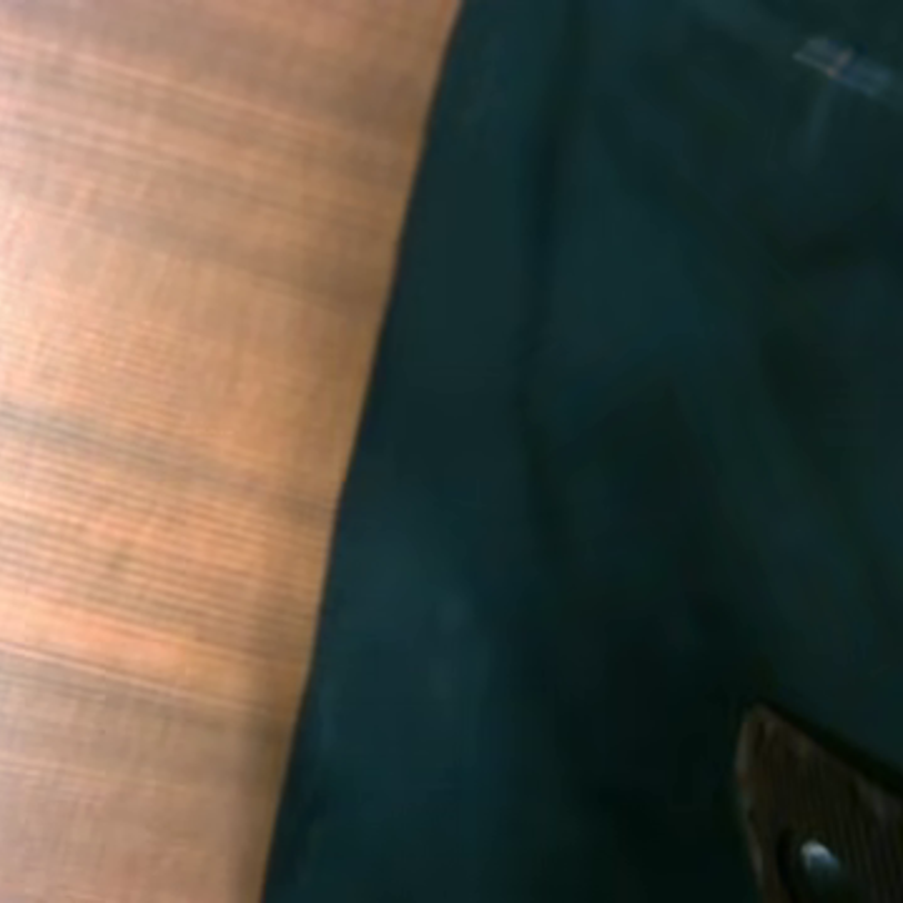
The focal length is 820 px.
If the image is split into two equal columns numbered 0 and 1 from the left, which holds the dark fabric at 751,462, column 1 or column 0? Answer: column 1
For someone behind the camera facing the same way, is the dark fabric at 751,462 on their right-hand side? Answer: yes
